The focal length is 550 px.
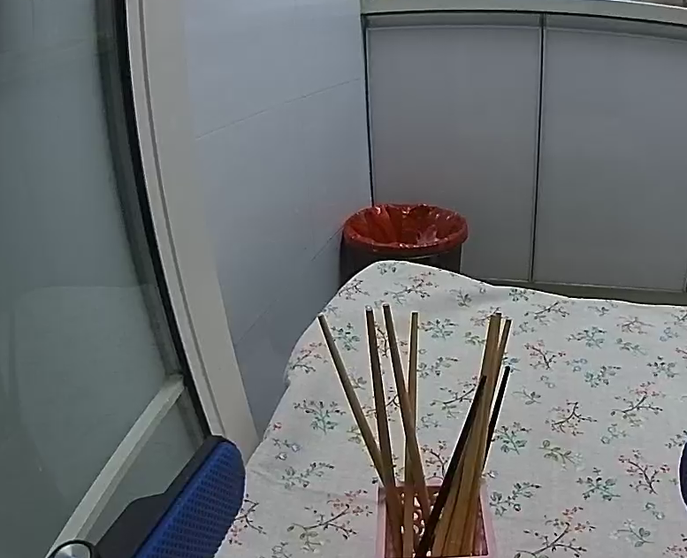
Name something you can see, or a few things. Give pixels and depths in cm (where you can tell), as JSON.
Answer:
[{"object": "red bin", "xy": [405, 237]}, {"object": "chopsticks", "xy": [460, 521], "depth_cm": 34.5}, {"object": "white cabinets", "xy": [624, 157], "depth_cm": 107.3}]

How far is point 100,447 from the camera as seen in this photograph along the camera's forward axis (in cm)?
36.5

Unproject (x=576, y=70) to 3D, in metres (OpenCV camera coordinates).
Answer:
(0.481, -0.456, 1.030)

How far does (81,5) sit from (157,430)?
0.324 metres

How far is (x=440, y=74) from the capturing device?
114.0cm

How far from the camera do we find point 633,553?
0.368 meters

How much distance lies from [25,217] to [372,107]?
3.375 feet

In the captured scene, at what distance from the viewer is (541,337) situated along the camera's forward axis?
0.667m

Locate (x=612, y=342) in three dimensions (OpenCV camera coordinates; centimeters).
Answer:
(34.1, 8.2, 63.4)

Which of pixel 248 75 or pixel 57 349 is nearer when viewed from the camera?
pixel 57 349

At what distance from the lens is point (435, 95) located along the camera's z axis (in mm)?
1166

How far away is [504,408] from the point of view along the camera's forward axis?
0.564m

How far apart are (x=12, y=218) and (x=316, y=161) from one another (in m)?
0.744

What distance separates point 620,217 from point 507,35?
49.1cm

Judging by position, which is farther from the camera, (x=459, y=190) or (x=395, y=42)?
(x=459, y=190)

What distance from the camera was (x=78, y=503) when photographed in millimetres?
332

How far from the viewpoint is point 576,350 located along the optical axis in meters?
0.633

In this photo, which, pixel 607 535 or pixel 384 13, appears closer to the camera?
pixel 607 535
